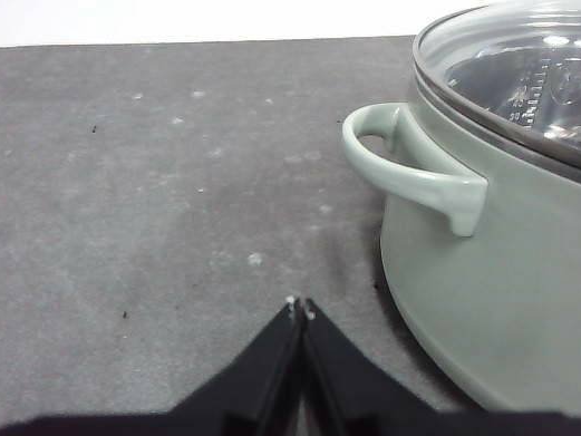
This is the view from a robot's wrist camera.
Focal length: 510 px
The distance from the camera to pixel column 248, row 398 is 8.3 centimetres.
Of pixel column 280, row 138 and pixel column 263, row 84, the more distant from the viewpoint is pixel column 263, row 84.
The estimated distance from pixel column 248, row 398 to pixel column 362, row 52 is 63.7 centimetres.
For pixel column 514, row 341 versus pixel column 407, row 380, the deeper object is pixel column 407, row 380.
